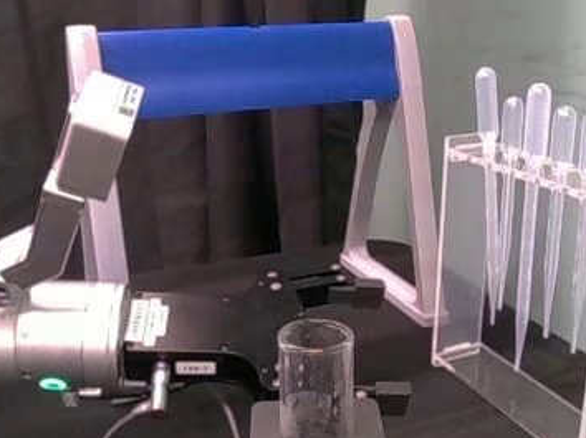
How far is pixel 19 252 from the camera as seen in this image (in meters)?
0.312

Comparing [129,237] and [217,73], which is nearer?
[217,73]

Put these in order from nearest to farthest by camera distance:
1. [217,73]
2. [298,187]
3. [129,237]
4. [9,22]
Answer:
[217,73] < [298,187] < [9,22] < [129,237]

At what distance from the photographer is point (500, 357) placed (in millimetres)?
549

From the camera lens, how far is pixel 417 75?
595mm

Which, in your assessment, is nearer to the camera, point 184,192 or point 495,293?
point 495,293

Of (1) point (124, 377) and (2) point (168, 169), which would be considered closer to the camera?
(1) point (124, 377)

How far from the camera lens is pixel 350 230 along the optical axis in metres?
0.738

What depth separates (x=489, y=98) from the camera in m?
0.469

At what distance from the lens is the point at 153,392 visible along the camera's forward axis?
33.3 cm

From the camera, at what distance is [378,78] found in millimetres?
584

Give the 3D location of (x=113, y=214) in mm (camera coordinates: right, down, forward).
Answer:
(-142, -4, 512)

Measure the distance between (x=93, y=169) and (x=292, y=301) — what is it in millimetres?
153

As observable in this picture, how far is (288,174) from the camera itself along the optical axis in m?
0.918

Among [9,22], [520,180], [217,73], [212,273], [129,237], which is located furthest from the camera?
[129,237]

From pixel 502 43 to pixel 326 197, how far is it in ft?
1.234

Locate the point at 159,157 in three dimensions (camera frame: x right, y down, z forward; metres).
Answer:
(-0.231, -0.107, 1.122)

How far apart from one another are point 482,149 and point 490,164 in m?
0.023

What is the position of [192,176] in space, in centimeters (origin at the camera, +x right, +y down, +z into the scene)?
(-17.4, -7.5, 112.7)

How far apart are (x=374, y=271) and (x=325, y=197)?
0.821 feet

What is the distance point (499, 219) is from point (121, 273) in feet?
0.974

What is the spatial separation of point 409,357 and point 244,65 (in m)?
0.284

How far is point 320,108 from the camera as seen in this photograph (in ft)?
2.923
